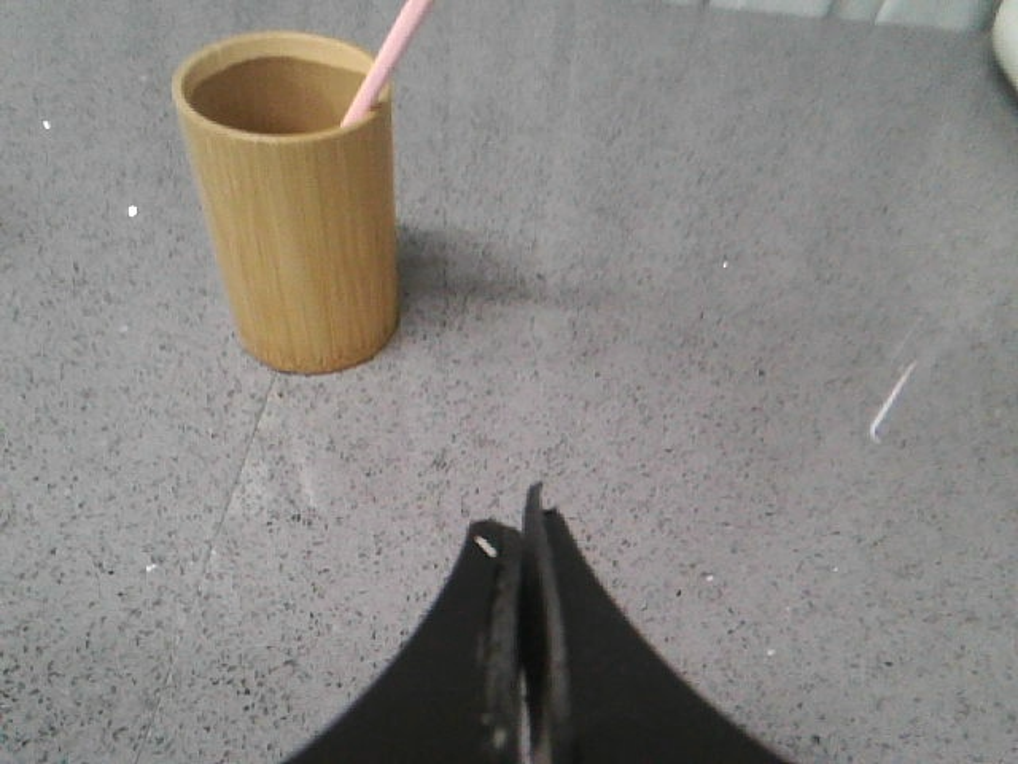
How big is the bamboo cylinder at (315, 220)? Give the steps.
True size ≈ 14.8 cm
Edge pixels: (264, 32), (354, 363)
Size in pixels = √((354 − 264)² + (363 − 32)²) = 343 px
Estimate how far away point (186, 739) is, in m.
0.269
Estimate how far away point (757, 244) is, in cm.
46.4
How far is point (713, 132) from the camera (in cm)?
54.1
